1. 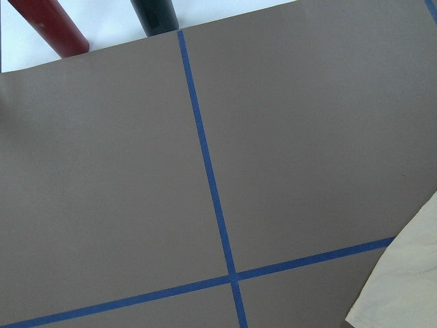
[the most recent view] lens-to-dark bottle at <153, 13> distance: 55.6 cm
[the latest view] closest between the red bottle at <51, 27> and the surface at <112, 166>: the surface at <112, 166>
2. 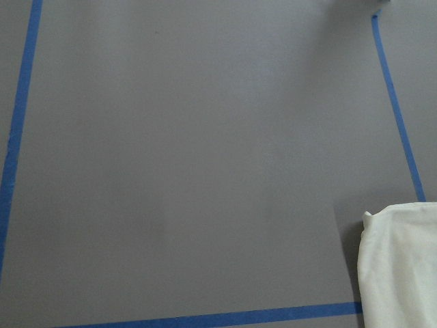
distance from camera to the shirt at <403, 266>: 28.2 cm
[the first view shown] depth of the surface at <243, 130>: 46.9 cm
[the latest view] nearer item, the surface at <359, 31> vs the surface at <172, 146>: the surface at <172, 146>
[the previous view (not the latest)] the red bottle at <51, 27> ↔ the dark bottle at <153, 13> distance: 18.3 cm
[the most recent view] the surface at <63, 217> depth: 26.0 cm
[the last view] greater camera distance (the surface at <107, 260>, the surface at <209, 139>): the surface at <209, 139>
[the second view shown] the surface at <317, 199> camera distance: 31.2 cm
